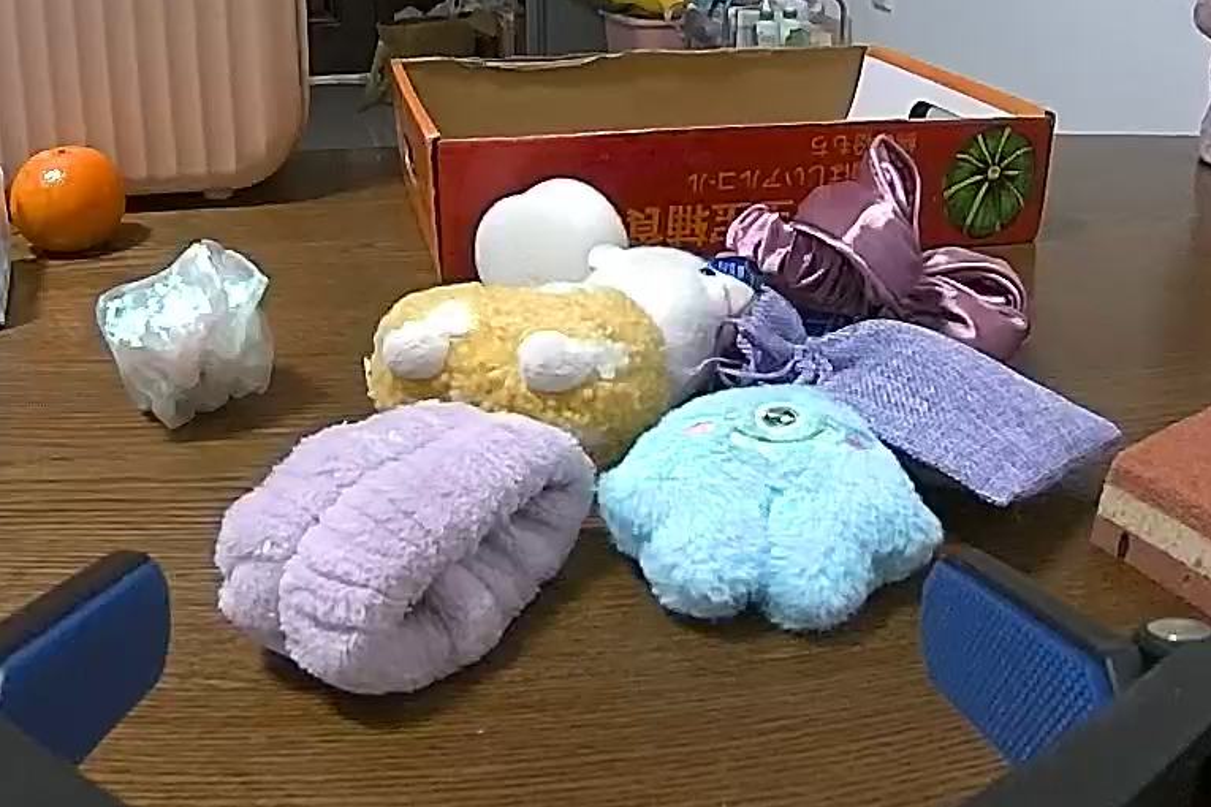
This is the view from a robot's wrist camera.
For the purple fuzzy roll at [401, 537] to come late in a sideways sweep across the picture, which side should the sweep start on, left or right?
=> right
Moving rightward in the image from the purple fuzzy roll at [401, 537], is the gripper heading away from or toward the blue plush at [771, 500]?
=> toward
